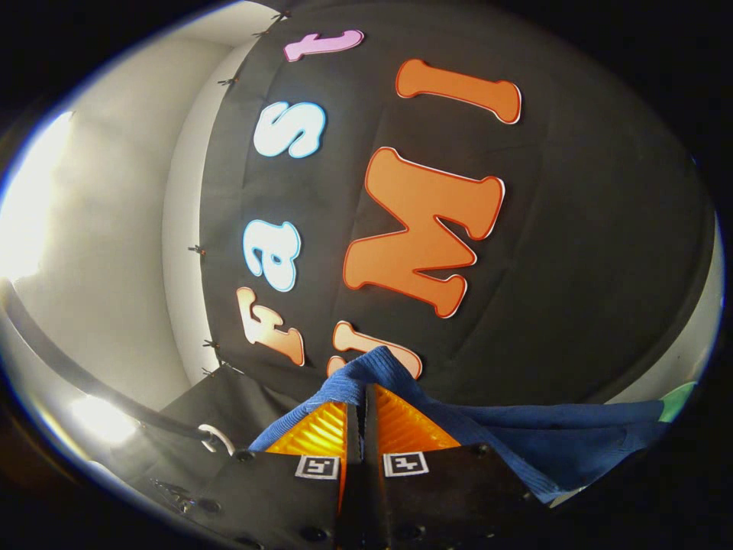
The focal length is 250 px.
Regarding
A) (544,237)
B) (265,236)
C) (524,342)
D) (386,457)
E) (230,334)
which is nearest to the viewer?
(386,457)

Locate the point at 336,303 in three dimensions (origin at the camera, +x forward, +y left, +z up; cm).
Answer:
(69.7, 8.7, -9.4)

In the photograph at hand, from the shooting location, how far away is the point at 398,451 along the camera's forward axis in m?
0.073

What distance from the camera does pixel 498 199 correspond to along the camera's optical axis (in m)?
0.452

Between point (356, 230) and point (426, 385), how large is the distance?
0.562m

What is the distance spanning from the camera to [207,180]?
767mm

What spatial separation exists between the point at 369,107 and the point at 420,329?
2.152 feet

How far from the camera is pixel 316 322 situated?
29.52 inches

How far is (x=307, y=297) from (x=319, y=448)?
67.7 cm

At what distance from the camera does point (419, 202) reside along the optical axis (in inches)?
20.39

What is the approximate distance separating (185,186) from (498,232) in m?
1.245

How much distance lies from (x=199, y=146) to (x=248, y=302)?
2.689 ft

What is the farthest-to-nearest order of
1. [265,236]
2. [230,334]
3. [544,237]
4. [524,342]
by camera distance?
[230,334] > [265,236] > [524,342] > [544,237]

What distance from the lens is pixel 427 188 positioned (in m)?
0.500

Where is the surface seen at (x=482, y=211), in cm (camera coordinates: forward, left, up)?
(47.5, -25.4, 15.8)

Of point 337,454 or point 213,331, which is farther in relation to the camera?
point 213,331

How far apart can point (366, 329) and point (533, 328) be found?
473mm

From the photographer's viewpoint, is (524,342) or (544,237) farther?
(524,342)

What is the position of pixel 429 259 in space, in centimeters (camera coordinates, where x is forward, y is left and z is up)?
(55.4, -14.6, 4.1)

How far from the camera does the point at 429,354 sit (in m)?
0.638

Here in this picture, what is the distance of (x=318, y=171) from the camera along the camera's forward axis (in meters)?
0.575

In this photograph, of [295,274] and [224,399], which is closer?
[295,274]

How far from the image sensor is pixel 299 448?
2.91 inches
